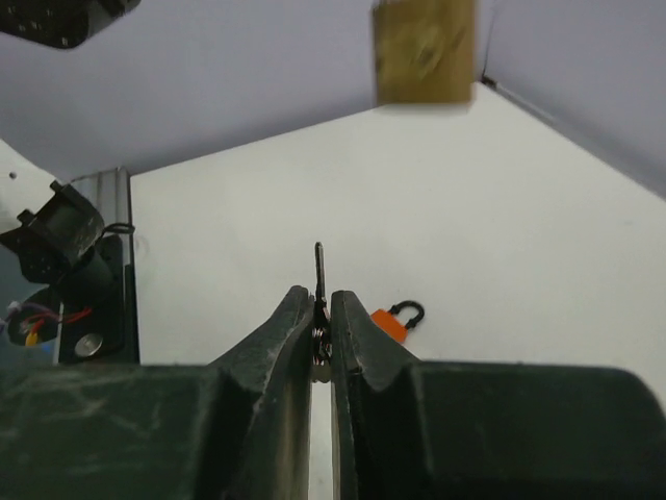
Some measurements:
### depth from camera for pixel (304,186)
Approximately 25.6 in

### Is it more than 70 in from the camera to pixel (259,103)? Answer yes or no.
No

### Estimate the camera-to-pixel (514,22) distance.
Approximately 29.0 in

